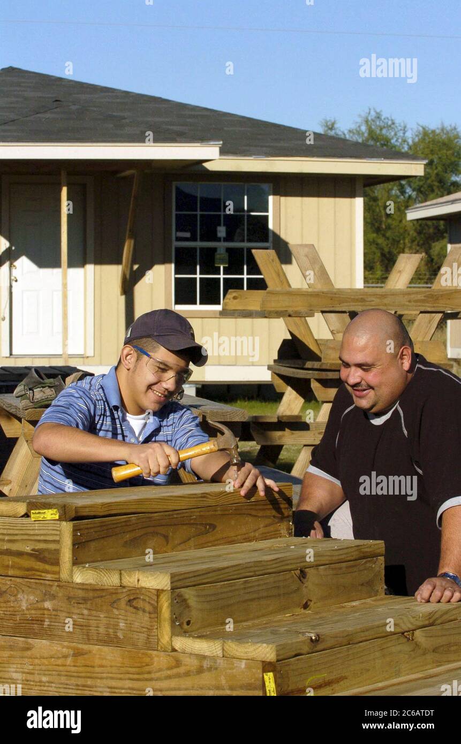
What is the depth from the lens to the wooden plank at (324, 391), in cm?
842.2
